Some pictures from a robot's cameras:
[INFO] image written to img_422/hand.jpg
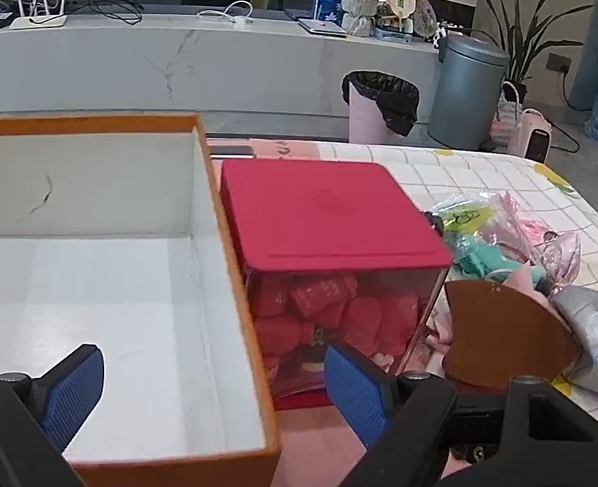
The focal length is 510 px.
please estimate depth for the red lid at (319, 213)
0.288 metres
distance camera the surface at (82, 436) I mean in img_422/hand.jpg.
0.260 metres
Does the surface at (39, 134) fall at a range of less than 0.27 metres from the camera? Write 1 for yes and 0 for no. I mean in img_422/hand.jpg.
0
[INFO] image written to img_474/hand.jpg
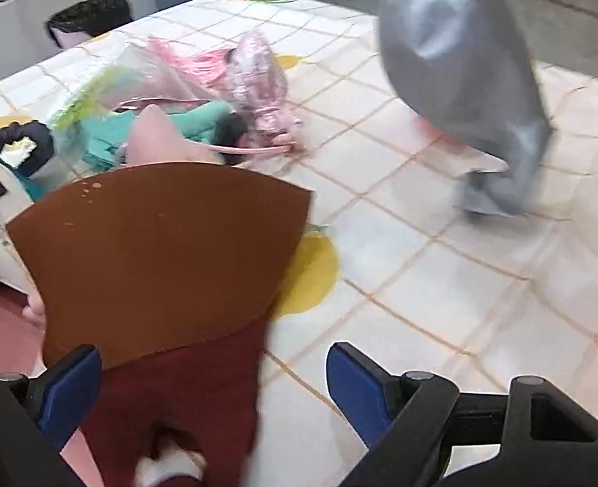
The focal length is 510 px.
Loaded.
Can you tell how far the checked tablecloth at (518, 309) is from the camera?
0.200 metres
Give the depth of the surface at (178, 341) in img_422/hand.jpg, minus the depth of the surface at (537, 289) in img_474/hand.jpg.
0.129 metres
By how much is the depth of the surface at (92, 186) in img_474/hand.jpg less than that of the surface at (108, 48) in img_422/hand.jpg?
1.297 metres
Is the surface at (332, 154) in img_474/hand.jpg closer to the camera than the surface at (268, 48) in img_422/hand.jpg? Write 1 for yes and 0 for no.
1
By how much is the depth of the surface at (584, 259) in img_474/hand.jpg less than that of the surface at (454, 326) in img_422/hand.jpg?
0.130 metres
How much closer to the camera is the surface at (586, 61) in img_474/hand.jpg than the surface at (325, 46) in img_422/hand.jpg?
0.364 metres
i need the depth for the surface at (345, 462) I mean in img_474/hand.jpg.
0.160 metres
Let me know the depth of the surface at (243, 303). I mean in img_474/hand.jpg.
0.200 metres
